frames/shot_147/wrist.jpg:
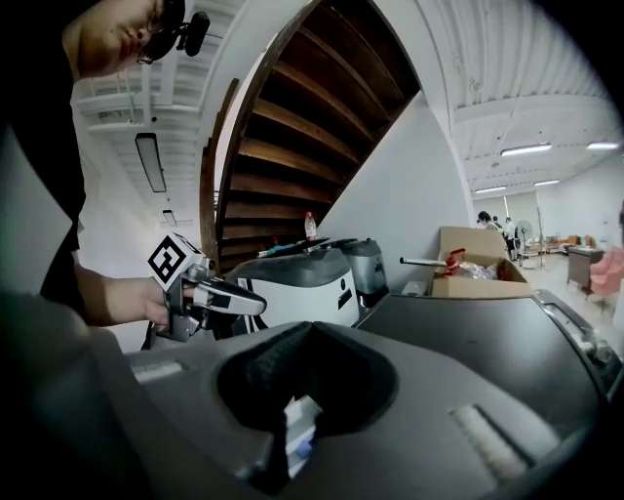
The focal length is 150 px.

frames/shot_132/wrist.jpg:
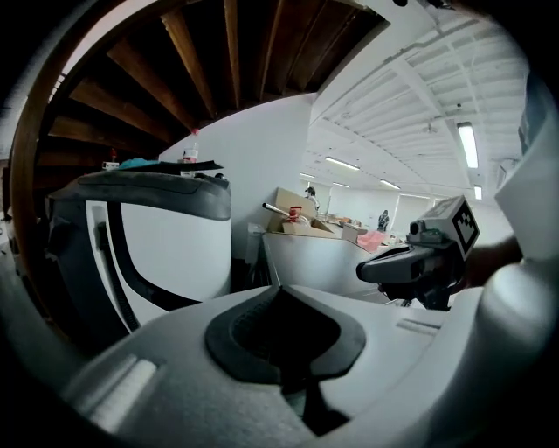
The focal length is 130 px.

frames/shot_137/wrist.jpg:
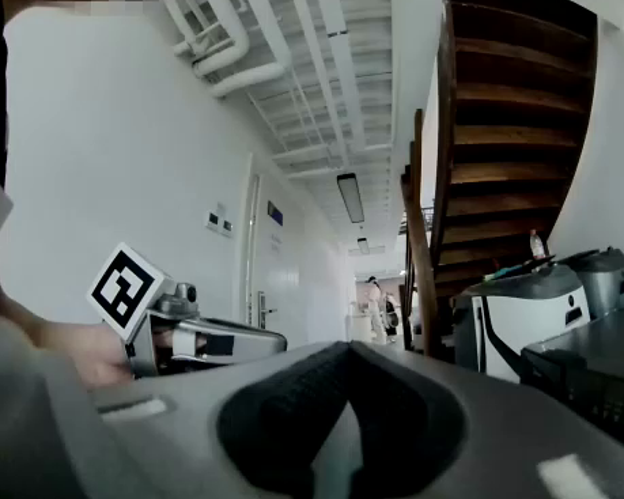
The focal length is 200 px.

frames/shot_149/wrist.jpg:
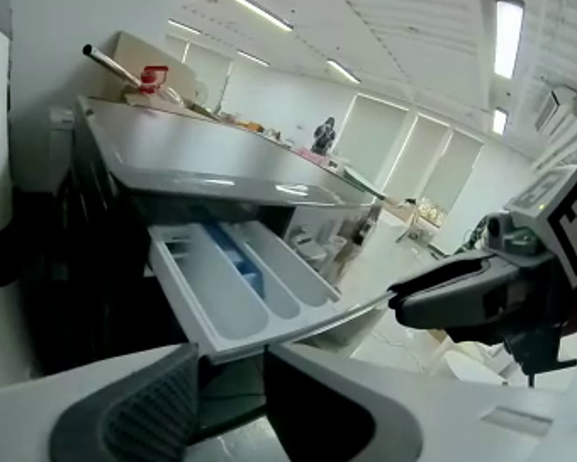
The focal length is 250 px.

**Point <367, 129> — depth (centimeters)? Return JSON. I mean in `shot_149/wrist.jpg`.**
{"answer_cm": 573.6}

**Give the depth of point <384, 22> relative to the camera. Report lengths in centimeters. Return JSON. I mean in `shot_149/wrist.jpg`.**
{"answer_cm": 281.9}

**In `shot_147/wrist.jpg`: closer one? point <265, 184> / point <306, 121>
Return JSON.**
{"answer": "point <306, 121>"}

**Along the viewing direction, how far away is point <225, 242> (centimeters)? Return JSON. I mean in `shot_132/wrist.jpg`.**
{"answer_cm": 40.0}

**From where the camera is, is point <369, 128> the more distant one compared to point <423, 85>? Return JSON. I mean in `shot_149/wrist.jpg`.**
{"answer": true}

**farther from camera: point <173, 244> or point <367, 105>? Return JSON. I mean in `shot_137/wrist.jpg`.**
{"answer": "point <367, 105>"}

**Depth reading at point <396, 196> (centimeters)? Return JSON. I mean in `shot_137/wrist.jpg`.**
{"answer_cm": 269.4}

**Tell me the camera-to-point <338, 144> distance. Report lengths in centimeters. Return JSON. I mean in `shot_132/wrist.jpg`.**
{"answer_cm": 301.8}

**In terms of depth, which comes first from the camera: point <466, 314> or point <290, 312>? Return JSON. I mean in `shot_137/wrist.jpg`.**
{"answer": "point <466, 314>"}

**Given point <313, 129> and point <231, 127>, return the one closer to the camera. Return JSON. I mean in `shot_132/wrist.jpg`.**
{"answer": "point <231, 127>"}

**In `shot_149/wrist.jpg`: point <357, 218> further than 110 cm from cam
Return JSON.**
{"answer": false}

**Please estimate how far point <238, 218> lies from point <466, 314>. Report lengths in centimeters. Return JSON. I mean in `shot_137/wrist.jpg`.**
{"answer_cm": 149.4}

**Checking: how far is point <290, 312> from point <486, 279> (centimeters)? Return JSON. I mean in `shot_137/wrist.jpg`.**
{"answer_cm": 159.1}

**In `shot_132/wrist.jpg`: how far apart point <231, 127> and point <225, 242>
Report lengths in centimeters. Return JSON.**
{"answer_cm": 150.2}

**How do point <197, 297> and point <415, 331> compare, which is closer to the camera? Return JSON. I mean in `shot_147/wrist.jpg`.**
{"answer": "point <197, 297>"}

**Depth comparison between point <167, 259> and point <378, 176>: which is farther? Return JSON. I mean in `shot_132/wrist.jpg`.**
{"answer": "point <378, 176>"}

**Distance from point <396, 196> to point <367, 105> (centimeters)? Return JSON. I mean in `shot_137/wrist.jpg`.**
{"answer_cm": 149.4}

